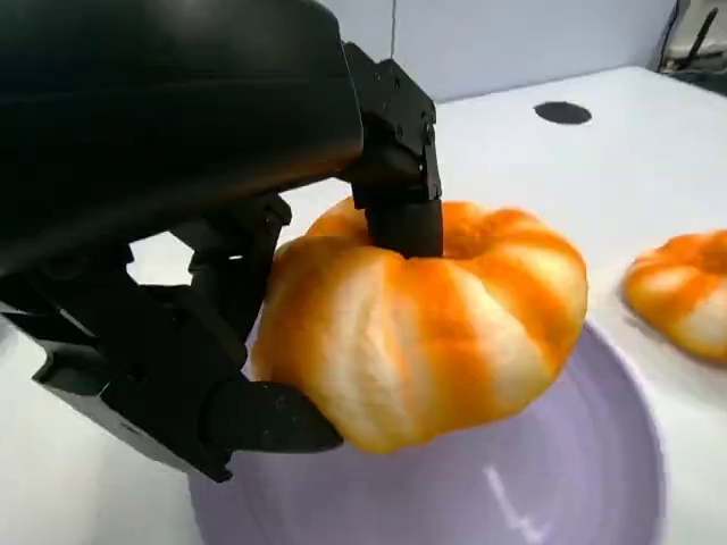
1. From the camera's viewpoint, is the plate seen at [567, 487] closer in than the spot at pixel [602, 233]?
yes
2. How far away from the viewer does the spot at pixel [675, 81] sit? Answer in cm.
48.1 centimetres
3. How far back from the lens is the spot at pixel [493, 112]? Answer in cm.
44.2 centimetres
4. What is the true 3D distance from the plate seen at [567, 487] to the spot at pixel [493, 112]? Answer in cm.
36.2 centimetres
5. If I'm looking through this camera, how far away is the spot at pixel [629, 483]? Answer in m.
0.173 metres
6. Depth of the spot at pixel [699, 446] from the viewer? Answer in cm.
19.9 centimetres
